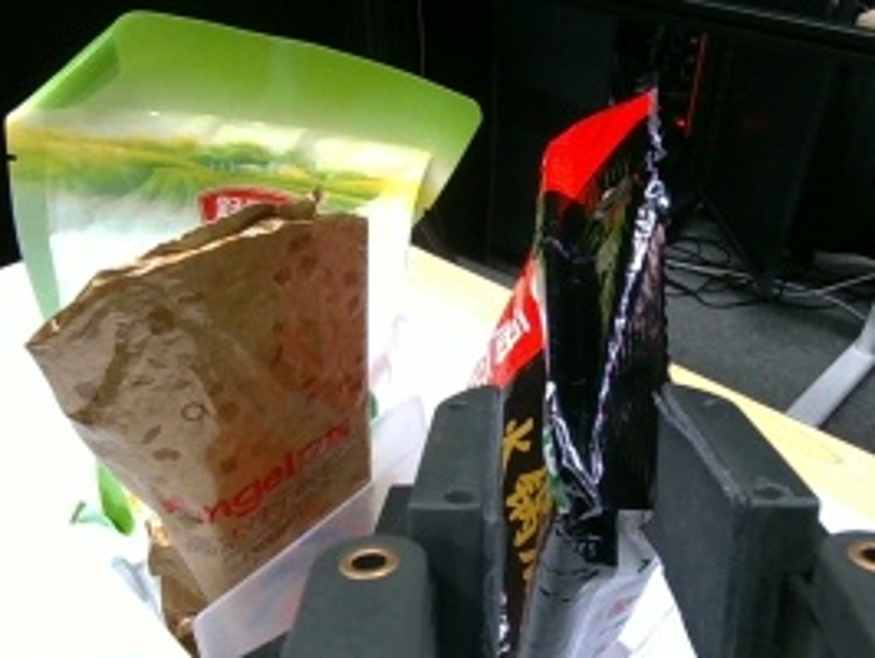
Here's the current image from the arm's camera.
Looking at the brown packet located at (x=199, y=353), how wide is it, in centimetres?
8.0 centimetres.

